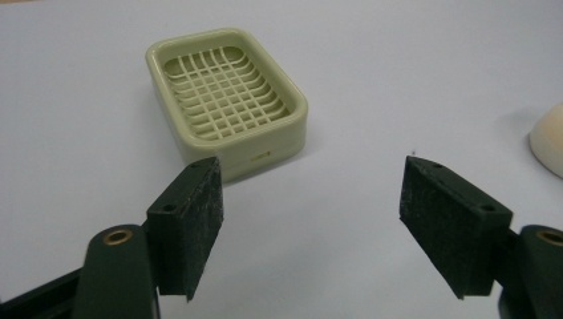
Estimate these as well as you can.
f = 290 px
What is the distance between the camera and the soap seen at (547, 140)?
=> 7.9 inches.
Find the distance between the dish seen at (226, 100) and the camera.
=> 8.2 inches.
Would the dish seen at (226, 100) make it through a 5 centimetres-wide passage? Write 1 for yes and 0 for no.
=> 0
